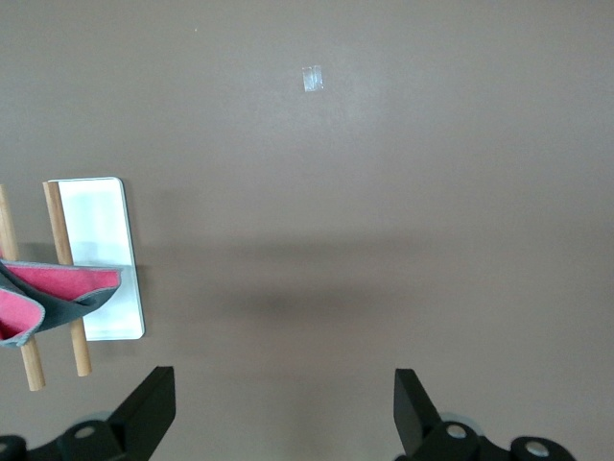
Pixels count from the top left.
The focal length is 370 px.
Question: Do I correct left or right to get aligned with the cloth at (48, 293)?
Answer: left

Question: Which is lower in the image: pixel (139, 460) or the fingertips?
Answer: pixel (139, 460)

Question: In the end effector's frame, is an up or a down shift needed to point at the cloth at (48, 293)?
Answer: down

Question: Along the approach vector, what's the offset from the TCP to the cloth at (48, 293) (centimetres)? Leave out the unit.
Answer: 25.3

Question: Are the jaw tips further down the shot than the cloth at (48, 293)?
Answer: yes

